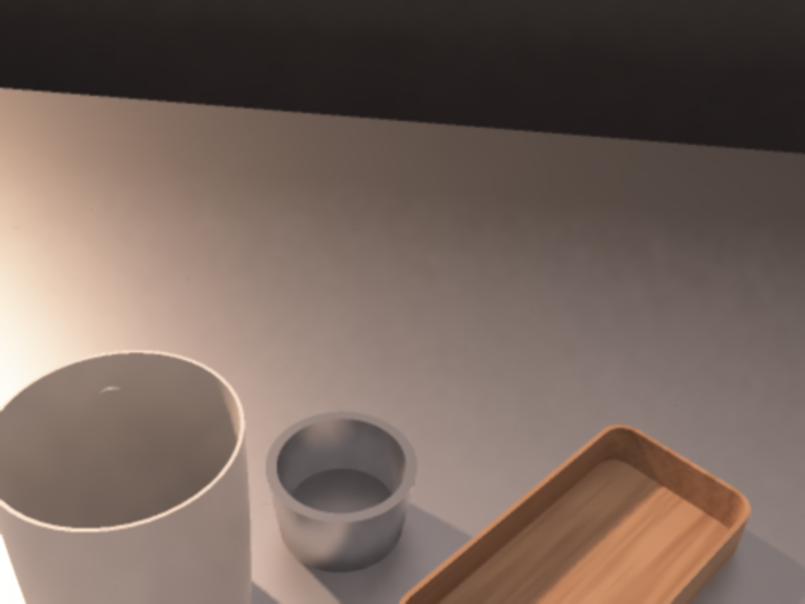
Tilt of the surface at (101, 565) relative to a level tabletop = 90 degrees
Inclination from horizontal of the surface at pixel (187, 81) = 90 degrees
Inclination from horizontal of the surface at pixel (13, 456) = 90 degrees
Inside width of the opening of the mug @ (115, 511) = 75 mm
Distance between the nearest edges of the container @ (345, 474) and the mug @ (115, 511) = 15 mm
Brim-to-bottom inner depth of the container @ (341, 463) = 25 mm
